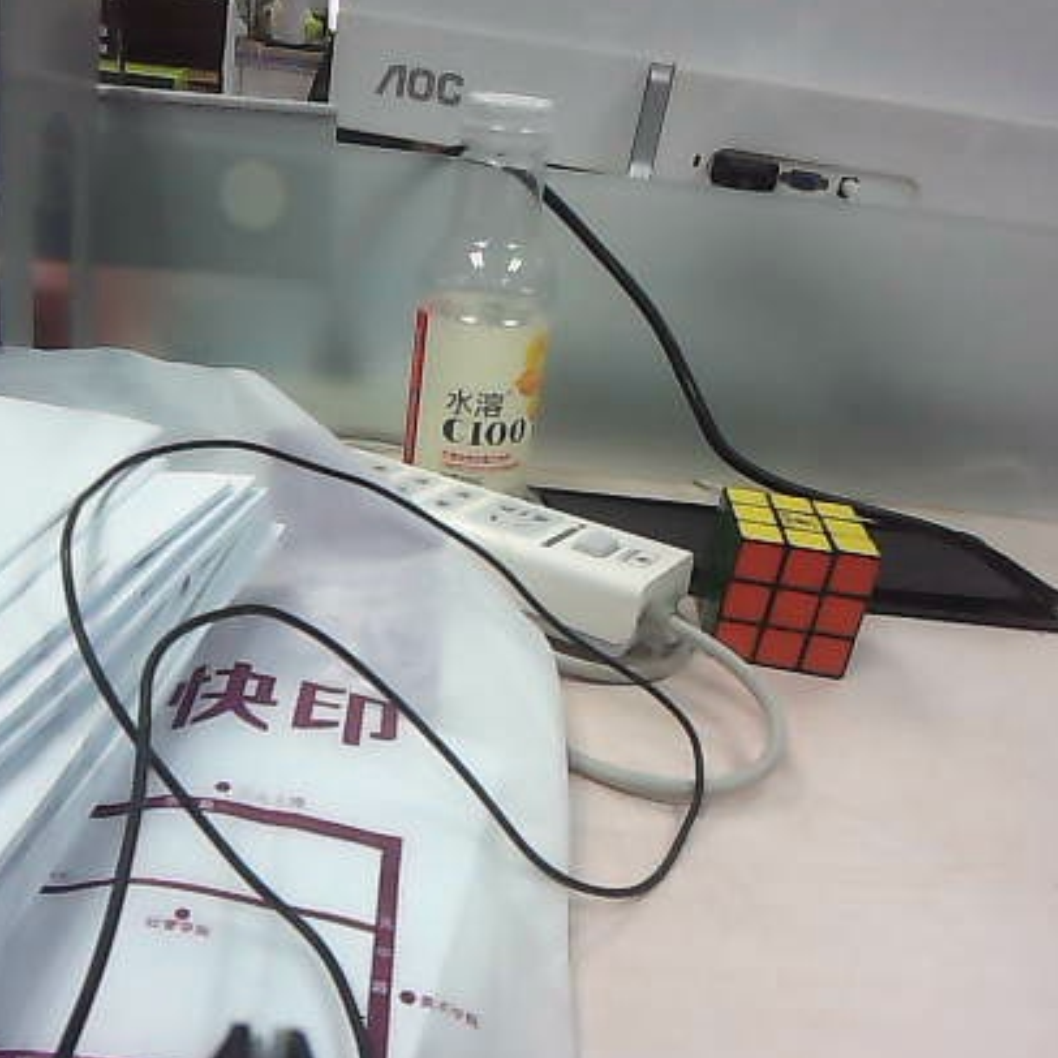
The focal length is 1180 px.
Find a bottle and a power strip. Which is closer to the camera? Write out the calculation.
Bottle: pixel (483, 329), depth ≈ 54.5 cm
Power strip: pixel (600, 577), depth ≈ 46.6 cm
Comparison: 46.6 < 54.5
Closer to the camera: power strip
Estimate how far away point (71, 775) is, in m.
0.29
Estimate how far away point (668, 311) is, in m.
0.65
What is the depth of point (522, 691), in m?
0.41
